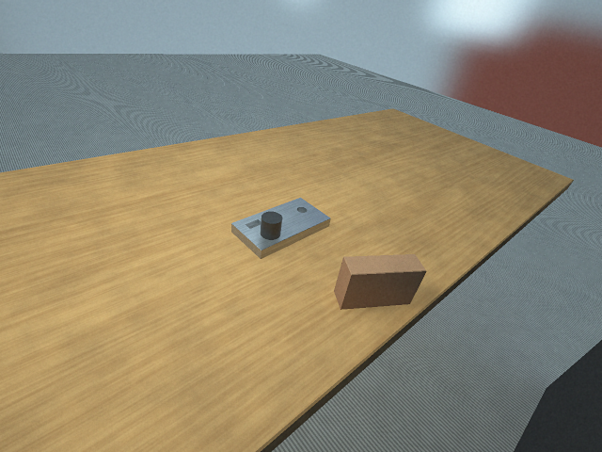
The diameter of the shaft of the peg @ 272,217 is 3.0 centimetres.
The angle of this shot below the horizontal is 36 deg.
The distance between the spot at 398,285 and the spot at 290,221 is 19.2 centimetres.
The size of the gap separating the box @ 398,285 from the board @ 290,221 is 10.2 centimetres.
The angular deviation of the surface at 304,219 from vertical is 90 deg.
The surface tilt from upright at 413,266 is 89 deg.
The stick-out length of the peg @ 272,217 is 2.9 centimetres.
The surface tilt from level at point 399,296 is 90 deg.
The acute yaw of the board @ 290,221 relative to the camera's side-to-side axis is 43 deg.
